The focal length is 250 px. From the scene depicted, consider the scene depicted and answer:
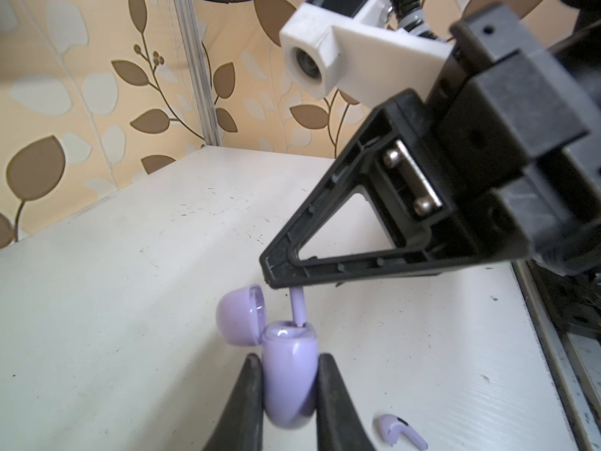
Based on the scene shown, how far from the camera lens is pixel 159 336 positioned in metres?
0.26

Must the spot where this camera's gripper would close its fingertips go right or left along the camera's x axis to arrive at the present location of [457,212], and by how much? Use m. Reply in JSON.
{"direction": "right", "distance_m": 0.058}

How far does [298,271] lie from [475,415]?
7.89 inches

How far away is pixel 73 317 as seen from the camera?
27.7 centimetres

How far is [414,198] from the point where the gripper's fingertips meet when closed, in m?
0.08

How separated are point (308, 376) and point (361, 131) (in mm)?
86

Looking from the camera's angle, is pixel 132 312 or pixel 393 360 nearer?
pixel 393 360

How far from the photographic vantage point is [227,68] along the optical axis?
0.69m

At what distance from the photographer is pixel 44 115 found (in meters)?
0.42

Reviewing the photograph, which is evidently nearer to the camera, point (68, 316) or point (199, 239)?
point (68, 316)

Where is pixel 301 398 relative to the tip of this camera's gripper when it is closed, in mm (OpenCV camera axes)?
(5, 1, -14)

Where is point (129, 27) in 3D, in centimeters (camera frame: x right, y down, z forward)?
(-37.0, -39.9, 52.9)

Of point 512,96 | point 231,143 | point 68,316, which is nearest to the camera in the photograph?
point 512,96

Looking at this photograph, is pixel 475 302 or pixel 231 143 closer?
pixel 475 302

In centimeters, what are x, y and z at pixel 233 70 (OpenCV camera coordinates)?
(-18.6, -39.8, 68.3)

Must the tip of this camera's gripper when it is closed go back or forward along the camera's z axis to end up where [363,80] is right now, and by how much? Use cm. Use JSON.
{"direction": "forward", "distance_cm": 3.8}

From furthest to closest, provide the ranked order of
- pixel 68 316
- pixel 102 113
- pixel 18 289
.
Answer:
1. pixel 102 113
2. pixel 18 289
3. pixel 68 316

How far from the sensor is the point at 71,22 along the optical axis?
17.25 inches

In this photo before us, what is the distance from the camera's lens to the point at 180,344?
0.25 metres

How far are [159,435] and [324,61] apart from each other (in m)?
0.26

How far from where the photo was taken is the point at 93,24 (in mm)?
468

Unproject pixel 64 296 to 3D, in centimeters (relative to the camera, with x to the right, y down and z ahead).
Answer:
(-29.5, 8.3, 30.2)

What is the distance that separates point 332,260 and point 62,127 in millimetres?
605

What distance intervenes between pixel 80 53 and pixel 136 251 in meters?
0.39

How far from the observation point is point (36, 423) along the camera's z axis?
0.20 meters

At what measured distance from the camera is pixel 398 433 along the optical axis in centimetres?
18.4

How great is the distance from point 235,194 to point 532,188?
469 mm
